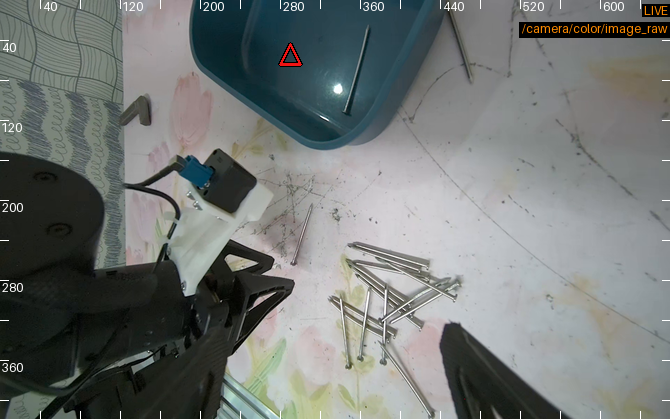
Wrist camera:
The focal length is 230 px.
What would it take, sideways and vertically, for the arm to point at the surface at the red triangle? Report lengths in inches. Left: 2.0 inches, up: 4.4 inches
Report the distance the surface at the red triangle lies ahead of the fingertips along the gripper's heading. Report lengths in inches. 9.6 inches
